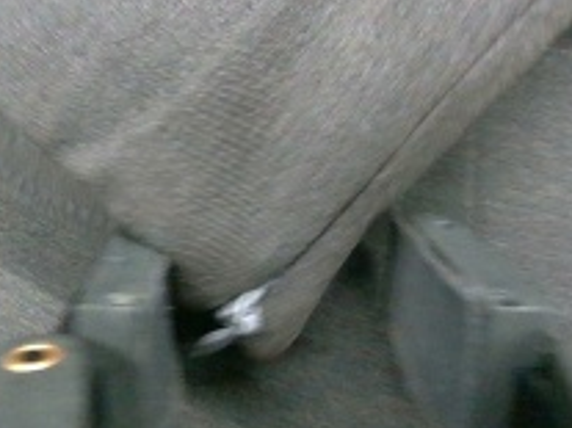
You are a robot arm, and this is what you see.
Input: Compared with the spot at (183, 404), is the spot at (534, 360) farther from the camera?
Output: no
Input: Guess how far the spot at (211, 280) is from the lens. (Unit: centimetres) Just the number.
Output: 9.0
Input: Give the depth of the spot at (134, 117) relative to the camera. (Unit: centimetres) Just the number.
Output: 9.1
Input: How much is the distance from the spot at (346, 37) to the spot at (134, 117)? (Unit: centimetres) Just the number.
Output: 3.4
